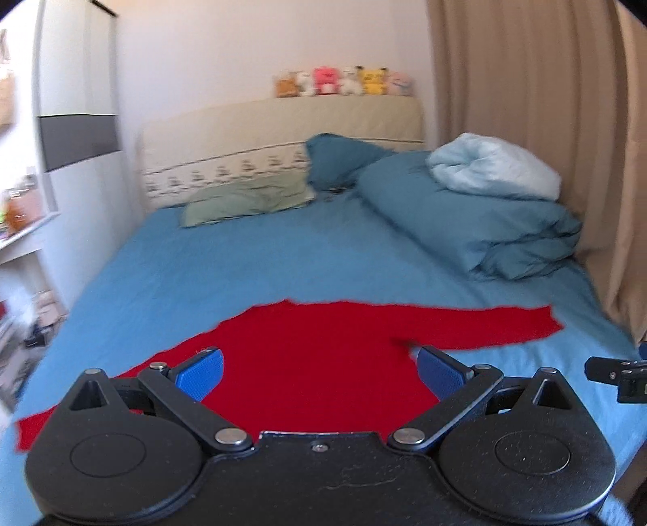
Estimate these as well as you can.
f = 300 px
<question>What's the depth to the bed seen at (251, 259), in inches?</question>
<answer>roughly 37.6 in</answer>
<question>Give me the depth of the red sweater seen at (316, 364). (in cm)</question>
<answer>roughly 52.7 cm</answer>
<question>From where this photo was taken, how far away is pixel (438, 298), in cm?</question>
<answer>roughly 66.1 cm</answer>
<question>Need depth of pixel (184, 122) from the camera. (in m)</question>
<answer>roughly 1.480 m</answer>
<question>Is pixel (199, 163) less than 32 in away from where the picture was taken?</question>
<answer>no</answer>
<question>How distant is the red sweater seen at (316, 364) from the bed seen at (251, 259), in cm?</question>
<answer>roughly 52.8 cm</answer>
